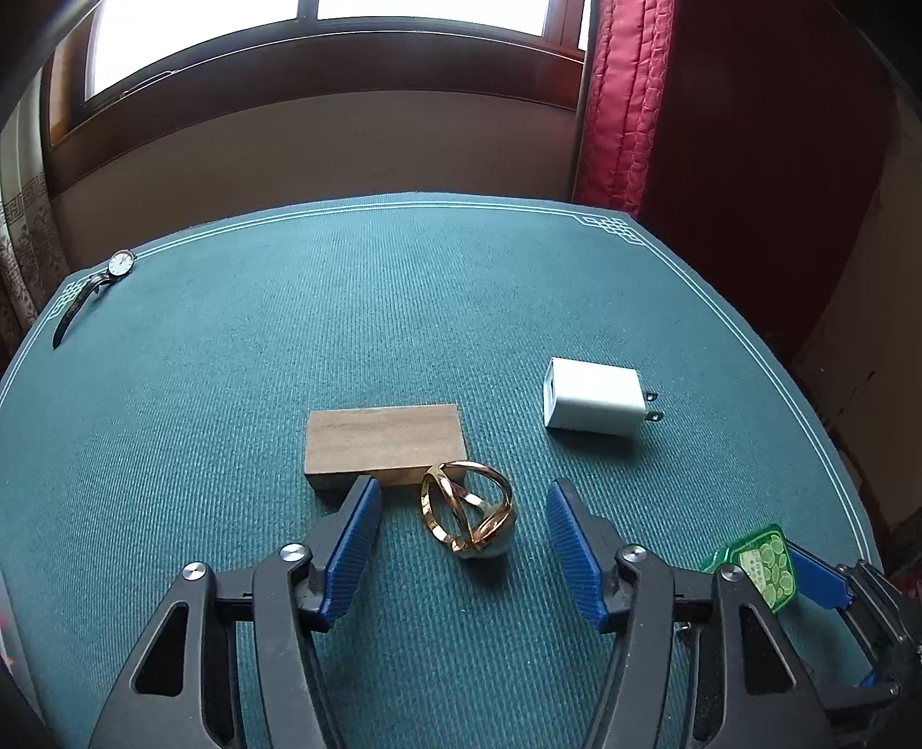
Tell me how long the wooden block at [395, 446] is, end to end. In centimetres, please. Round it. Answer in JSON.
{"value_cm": 6}
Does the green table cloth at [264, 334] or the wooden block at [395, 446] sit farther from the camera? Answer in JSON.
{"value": "green table cloth"}
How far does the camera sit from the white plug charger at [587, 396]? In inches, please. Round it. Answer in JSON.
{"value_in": 6}
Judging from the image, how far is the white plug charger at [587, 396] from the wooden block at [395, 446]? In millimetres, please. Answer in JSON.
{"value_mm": 79}
